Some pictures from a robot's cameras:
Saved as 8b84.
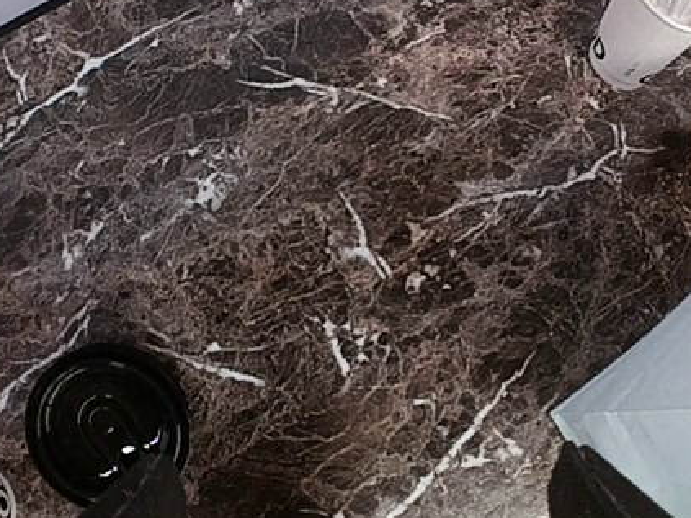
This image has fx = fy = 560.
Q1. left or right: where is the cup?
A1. right

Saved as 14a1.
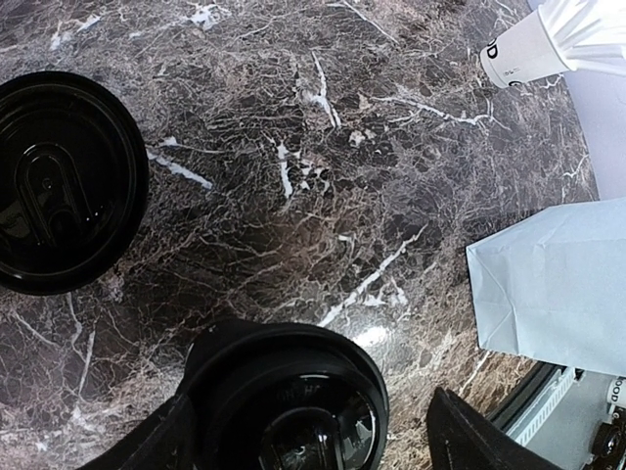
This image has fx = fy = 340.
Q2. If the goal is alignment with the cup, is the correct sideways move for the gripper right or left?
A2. right

